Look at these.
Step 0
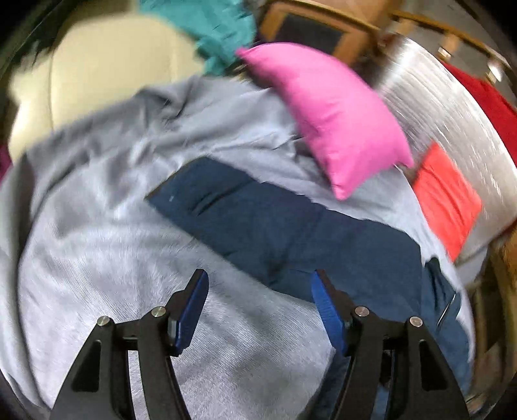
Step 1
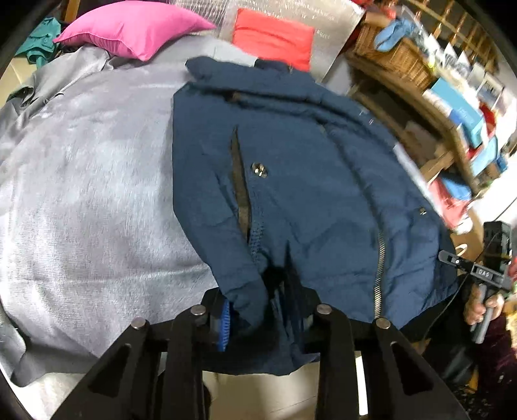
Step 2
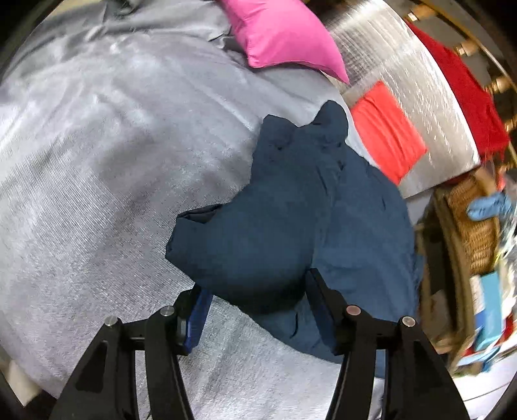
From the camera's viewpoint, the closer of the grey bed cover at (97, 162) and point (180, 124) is the grey bed cover at (97, 162).
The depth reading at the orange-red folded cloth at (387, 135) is 0.631 metres.
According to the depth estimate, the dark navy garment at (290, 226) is 0.118 metres from the camera.
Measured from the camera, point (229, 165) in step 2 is 0.187 metres away.
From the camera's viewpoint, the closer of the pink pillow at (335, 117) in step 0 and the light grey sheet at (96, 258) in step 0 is the light grey sheet.
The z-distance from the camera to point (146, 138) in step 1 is 0.173 metres.
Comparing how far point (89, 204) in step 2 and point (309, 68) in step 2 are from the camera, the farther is point (309, 68) in step 2.
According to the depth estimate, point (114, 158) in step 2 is 0.118 metres from the camera.
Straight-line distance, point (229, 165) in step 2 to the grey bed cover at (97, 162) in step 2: 0.123 metres.
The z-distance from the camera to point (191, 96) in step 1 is 0.229 metres.
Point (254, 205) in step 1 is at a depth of 0.146 metres.
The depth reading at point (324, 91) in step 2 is 0.416 metres.
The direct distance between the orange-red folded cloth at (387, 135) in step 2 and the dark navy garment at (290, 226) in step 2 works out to 0.804 metres.
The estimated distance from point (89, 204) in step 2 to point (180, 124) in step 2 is 0.112 metres.
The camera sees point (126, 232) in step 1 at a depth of 0.123 metres.
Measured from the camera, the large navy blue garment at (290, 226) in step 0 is 0.197 metres away.
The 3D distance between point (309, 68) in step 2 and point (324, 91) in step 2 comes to 0.076 metres.
